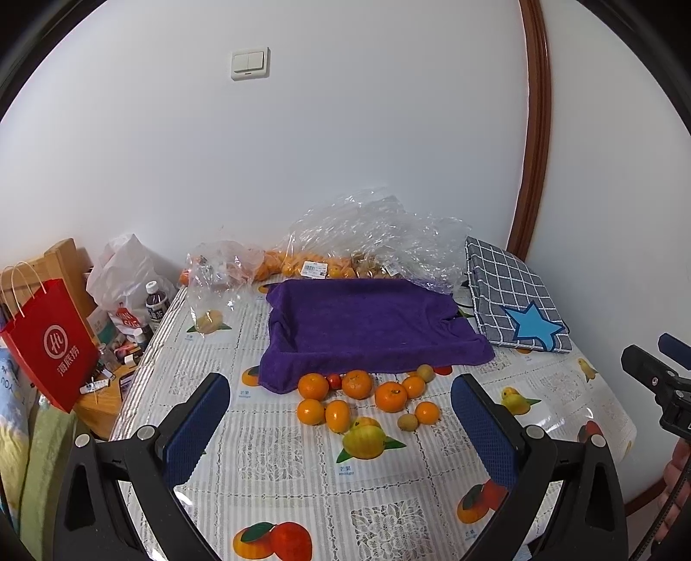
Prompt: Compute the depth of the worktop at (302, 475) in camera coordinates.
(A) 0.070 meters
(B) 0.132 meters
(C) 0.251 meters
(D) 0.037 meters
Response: (C) 0.251 meters

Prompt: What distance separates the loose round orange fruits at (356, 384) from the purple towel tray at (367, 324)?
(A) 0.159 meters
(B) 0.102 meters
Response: (A) 0.159 meters

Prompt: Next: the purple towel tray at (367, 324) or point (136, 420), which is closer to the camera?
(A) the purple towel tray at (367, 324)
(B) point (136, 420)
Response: (B) point (136, 420)

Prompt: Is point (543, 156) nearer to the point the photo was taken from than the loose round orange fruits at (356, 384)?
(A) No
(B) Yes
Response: (A) No

